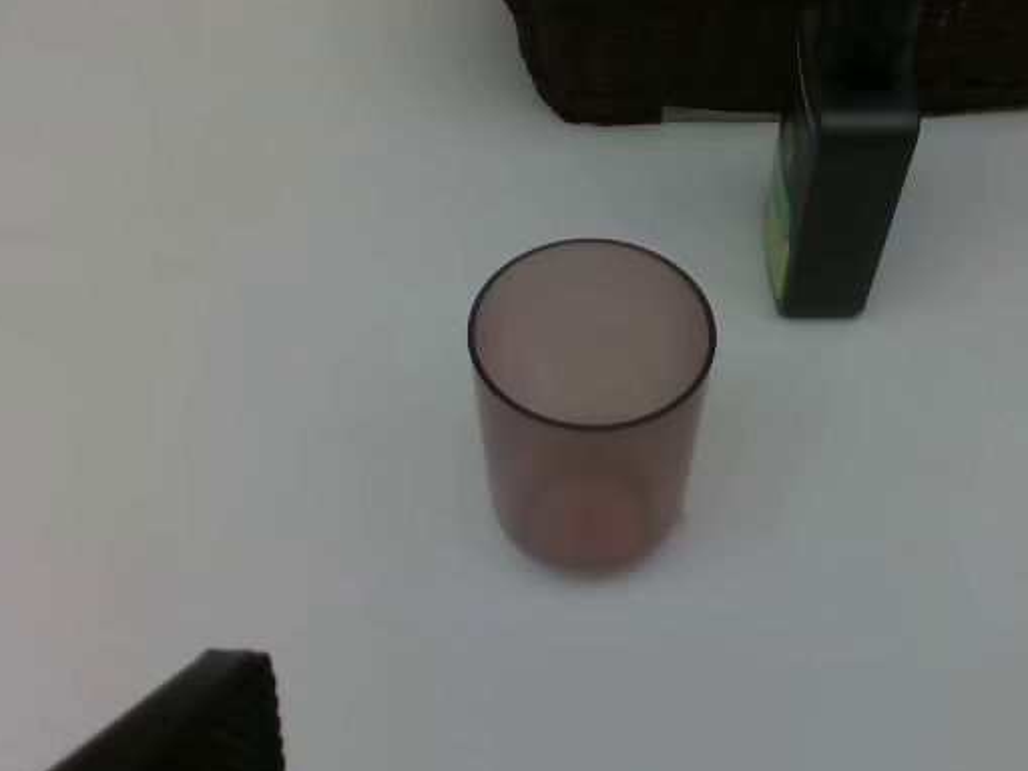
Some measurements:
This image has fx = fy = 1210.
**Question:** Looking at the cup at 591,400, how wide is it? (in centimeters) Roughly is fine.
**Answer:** 7

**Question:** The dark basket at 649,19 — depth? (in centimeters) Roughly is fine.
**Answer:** 48

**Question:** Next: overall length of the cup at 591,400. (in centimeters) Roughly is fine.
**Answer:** 11

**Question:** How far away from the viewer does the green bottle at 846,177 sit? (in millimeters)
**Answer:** 405

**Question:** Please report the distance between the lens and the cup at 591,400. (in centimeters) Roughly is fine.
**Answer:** 41

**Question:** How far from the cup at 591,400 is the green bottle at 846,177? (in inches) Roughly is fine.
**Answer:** 4

